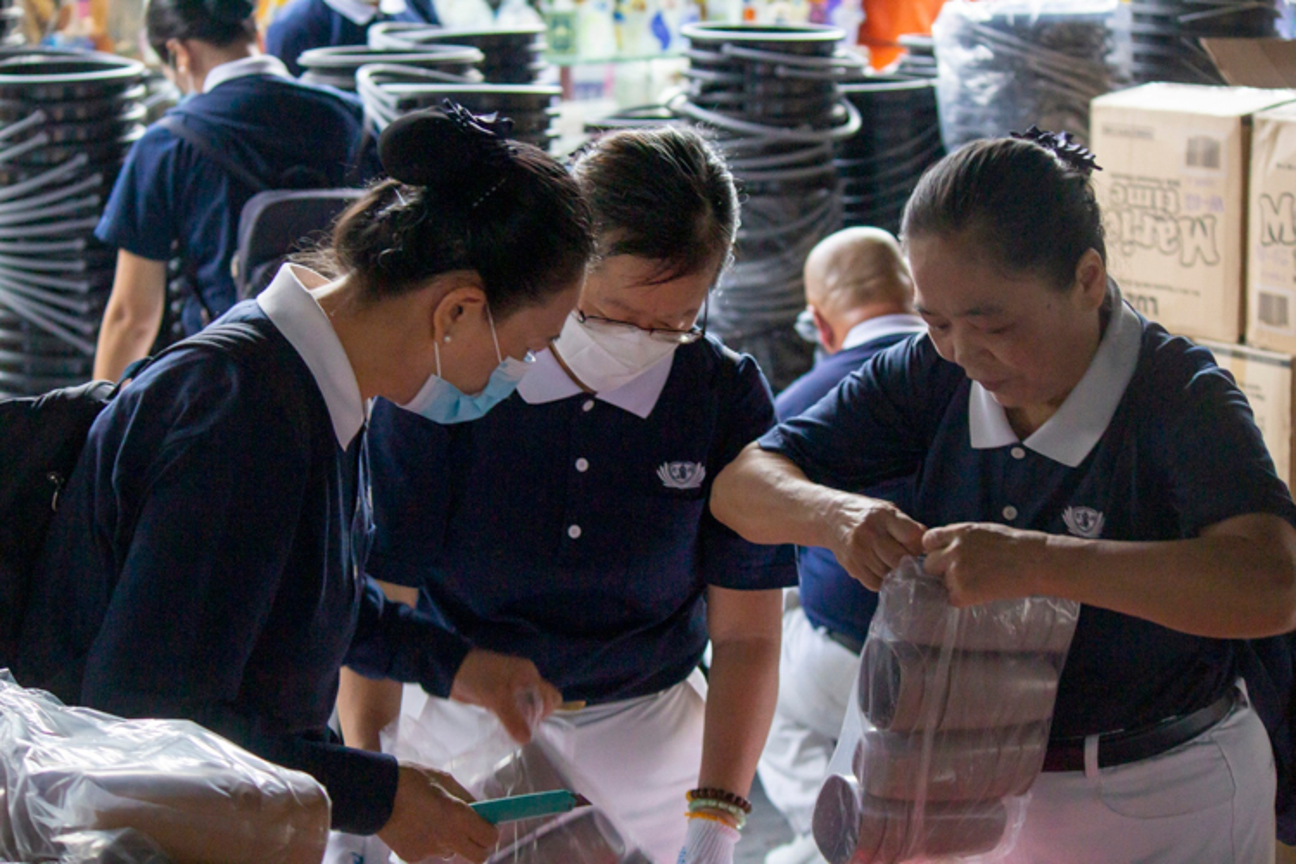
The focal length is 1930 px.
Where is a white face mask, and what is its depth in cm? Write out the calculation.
Position in the image: (609, 353)
Opposite edges: (553, 346), (673, 353)
Size in pixels = sqrt((673 - 553)^2 + (353 - 346)^2) = 120 px
Physical size: about 11.7 cm
Distance = focal length * physical size / size in pixels = 1930 * 11.7 / 120 = 188.2 cm
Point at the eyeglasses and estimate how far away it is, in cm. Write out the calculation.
Position in the image: (652, 332)
Opposite edges: (576, 318), (705, 332)
Size in pixels = sqrt((705 - 576)^2 + (332 - 318)^2) = 130 px
Physical size: about 12.7 cm
Distance = focal length * physical size / size in pixels = 1930 * 12.7 / 130 = 188.5 cm
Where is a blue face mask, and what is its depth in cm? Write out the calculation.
Position in the image: (462, 403)
Opposite edges: (406, 410), (534, 360)
Size in pixels = sqrt((534 - 406)^2 + (410 - 360)^2) = 137 px
Physical size: about 12.3 cm
Distance = focal length * physical size / size in pixels = 1930 * 12.3 / 137 = 173.3 cm
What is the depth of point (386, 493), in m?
1.897
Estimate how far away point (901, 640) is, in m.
1.660
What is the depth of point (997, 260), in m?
1.705
